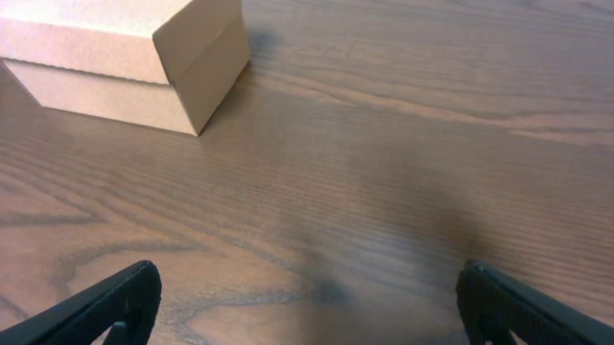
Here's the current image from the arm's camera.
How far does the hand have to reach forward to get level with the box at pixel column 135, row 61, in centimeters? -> 17.2 cm.
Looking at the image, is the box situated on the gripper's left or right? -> Left.
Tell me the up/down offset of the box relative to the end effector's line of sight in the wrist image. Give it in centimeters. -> Up by 5.0 cm.
